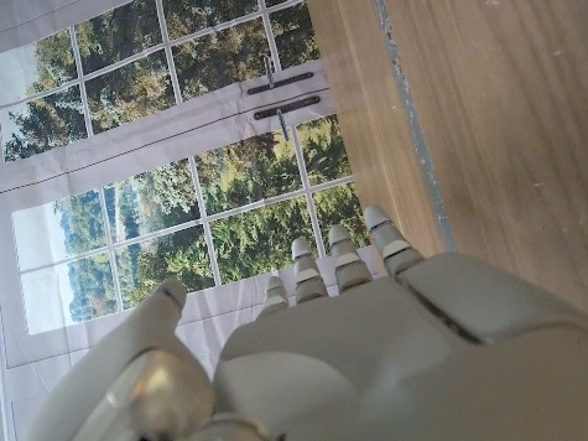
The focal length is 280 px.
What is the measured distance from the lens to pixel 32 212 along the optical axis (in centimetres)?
49.8

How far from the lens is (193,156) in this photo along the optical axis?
50.6 centimetres

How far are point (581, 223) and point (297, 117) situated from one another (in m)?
0.44

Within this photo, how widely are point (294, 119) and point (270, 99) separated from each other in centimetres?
5.6

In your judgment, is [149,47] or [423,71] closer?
[423,71]

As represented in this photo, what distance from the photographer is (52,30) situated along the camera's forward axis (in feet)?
1.76

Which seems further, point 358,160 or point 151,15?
point 151,15

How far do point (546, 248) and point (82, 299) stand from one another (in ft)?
2.10

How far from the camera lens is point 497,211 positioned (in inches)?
7.07

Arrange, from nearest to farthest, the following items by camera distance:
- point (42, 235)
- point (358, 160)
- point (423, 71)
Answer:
1. point (423, 71)
2. point (358, 160)
3. point (42, 235)

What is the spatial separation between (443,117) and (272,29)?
1.450 ft

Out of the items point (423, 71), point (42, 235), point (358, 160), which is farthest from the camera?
point (42, 235)

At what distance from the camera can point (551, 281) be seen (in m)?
0.15

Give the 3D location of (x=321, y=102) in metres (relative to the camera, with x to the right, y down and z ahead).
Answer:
(0.046, -0.198, 0.517)

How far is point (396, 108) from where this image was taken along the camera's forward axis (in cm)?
27.5

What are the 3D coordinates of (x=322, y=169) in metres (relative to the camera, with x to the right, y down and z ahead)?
(0.048, -0.085, 0.510)

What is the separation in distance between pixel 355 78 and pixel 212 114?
0.27 metres

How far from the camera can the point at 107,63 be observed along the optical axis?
1.728 ft

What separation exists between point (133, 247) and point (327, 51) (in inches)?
18.62

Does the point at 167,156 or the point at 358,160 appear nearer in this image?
the point at 358,160

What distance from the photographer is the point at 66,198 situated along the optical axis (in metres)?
0.50

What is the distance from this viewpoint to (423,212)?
0.28 m

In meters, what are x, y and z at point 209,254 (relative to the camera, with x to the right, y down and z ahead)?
(-0.158, 0.058, 0.494)
